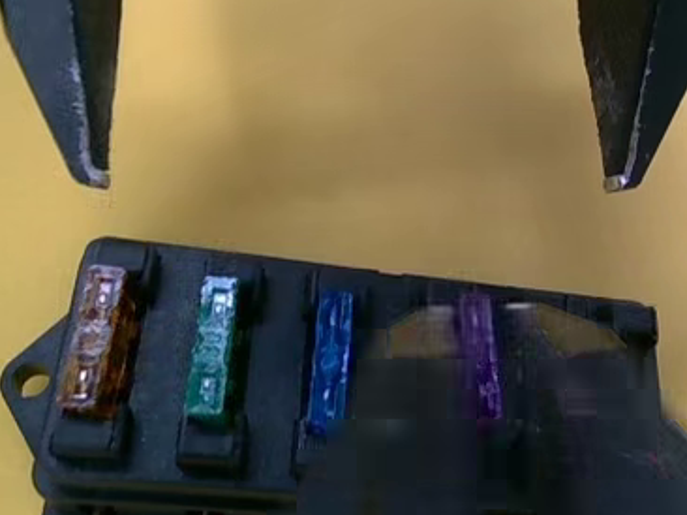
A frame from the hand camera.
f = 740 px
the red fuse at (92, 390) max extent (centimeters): 2.1
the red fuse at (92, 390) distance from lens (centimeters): 9.9
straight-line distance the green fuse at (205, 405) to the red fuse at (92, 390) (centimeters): 1.5
